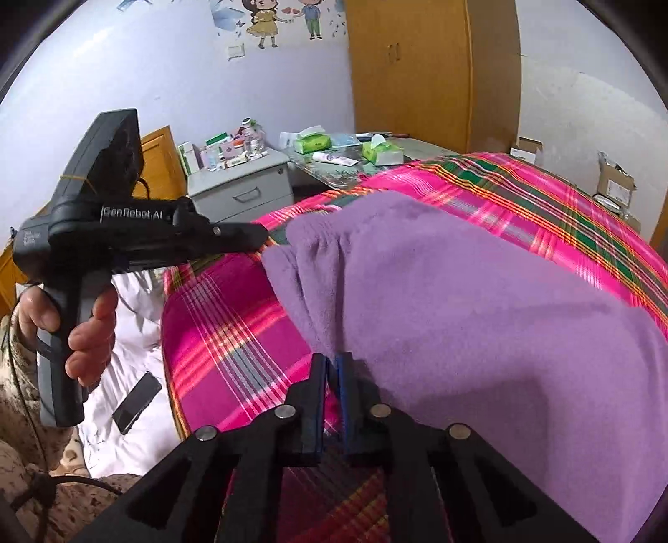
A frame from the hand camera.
**Of the grey drawer cabinet located at <242, 188> and the bed located at <234, 334>, which sits deeper in the scene?**
the grey drawer cabinet

**Looking at this photo, what's the depth of the spot at pixel <237, 82>?**
~0.907 m

**Which has the larger depth value, the purple fleece garment located at <479, 313> or the spot at pixel <512, 392>?**
the purple fleece garment located at <479, 313>

**What is the depth value of the dark phone located at <137, 402>?**
~0.415 m

**I'm checking: the spot at pixel <482, 418> further than 0.046 m from the camera?**
yes

**Determine whether the spot at pixel <405, 238> or the spot at pixel <472, 482> is closer to the camera.**
the spot at pixel <472, 482>

**When you look at this photo, can you tell me which of the two, the spot at pixel <195, 139> or the spot at pixel <461, 342>, is positioned farther away from the camera that took it?**
the spot at pixel <195, 139>

